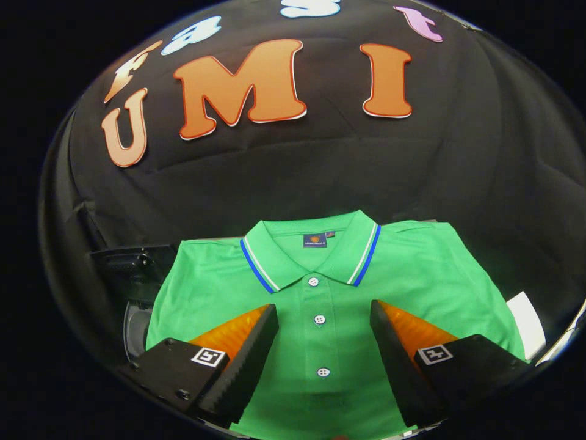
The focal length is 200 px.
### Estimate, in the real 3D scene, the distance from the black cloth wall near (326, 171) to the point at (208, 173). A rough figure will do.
Approx. 38 cm

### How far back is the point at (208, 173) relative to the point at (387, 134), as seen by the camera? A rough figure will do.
Approx. 9 cm

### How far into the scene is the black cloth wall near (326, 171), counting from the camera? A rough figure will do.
Approx. 59 cm

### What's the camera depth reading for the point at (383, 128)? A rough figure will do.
Approx. 49 cm

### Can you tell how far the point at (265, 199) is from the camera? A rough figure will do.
Approx. 65 cm

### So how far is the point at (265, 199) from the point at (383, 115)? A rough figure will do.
Approx. 49 cm

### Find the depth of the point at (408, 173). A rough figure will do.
Approx. 58 cm

